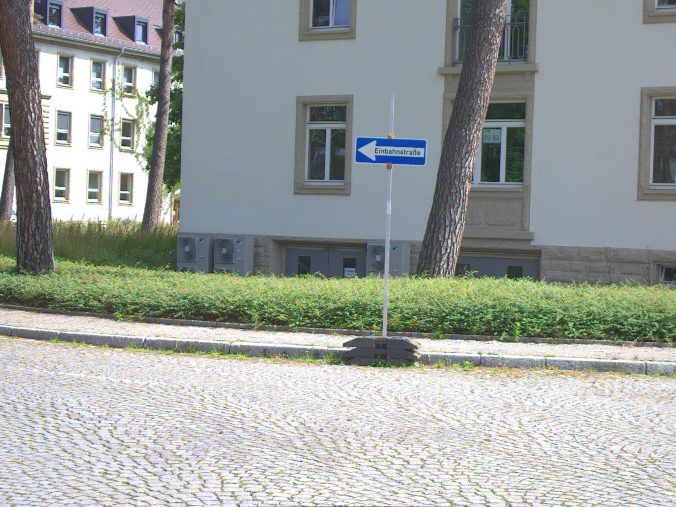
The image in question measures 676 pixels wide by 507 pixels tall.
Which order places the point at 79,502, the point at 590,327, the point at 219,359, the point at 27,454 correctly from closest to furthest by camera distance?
the point at 79,502, the point at 27,454, the point at 219,359, the point at 590,327

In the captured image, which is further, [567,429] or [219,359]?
[219,359]

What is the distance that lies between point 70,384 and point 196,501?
4926 mm

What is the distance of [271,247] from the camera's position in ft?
112

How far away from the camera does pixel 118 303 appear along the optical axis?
19.4 meters

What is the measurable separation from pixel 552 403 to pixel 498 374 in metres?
2.86

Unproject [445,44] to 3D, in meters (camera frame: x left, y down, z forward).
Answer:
(-2.35, -4.53, 31.61)

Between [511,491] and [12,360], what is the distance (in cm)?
769

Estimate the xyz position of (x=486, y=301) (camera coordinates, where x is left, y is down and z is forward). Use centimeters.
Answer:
(-186, 60, 1809)

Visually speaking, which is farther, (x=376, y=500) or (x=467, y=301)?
(x=467, y=301)

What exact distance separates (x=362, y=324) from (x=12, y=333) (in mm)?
4331

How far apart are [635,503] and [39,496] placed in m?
3.23

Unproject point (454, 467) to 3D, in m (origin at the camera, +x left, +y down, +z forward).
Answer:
(-0.72, 1.31, 8.92)

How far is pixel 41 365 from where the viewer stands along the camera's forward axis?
14.2 meters

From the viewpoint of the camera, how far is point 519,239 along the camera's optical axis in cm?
3058

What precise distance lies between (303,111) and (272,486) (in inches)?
1022

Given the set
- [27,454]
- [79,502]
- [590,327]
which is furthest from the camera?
[590,327]

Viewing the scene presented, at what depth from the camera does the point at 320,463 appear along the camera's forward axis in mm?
8956

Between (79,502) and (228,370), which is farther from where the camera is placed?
(228,370)

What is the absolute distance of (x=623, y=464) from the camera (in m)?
9.17

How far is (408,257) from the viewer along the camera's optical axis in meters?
31.5

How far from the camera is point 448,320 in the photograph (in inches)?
706

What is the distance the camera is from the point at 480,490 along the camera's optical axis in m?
8.20
